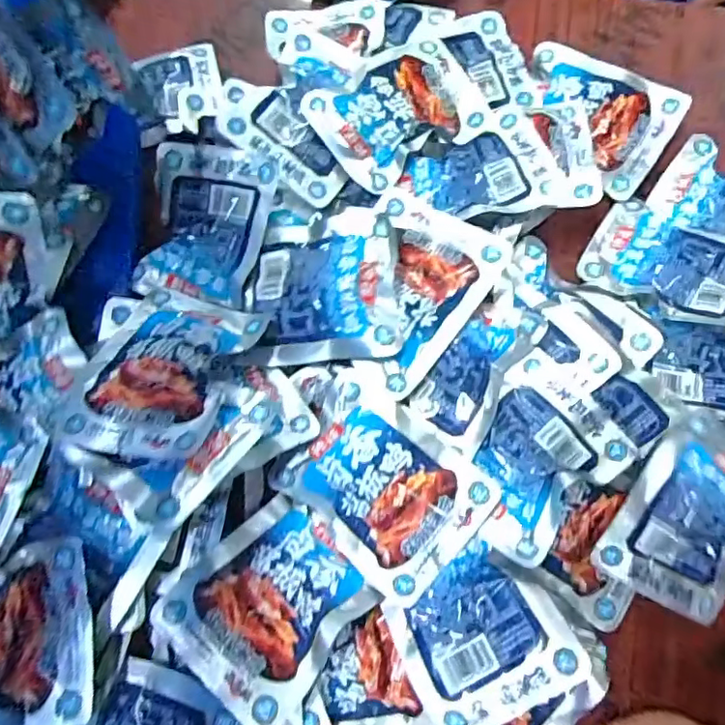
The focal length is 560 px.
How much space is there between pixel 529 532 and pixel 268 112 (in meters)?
0.350

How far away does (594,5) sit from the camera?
1.618ft

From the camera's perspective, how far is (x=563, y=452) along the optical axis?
1.201ft

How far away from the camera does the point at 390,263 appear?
14.28 inches

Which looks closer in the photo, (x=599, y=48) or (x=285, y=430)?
(x=285, y=430)

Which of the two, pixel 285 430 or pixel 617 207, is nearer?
pixel 285 430

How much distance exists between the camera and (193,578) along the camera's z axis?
340 mm

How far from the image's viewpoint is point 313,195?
0.423m

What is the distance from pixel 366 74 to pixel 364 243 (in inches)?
5.89

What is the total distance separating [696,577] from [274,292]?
1.126 ft

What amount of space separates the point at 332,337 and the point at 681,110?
333 mm

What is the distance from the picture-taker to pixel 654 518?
0.370 meters

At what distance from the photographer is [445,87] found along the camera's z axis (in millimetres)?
431

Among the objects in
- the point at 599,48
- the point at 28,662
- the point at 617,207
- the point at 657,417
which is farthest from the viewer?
the point at 599,48

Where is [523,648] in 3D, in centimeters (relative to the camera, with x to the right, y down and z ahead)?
(9.5, 16.8, 32.9)

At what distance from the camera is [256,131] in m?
0.419

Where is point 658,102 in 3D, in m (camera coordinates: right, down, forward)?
(0.235, -0.206, 0.444)

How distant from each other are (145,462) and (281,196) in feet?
0.710

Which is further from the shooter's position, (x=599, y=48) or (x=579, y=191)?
(x=599, y=48)

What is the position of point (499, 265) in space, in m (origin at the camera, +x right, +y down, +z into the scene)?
(0.090, -0.064, 0.369)

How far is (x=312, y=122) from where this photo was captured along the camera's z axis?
0.418m

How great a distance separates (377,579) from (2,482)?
244 mm

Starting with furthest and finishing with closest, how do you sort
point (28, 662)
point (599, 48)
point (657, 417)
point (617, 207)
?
point (599, 48) > point (617, 207) > point (657, 417) > point (28, 662)
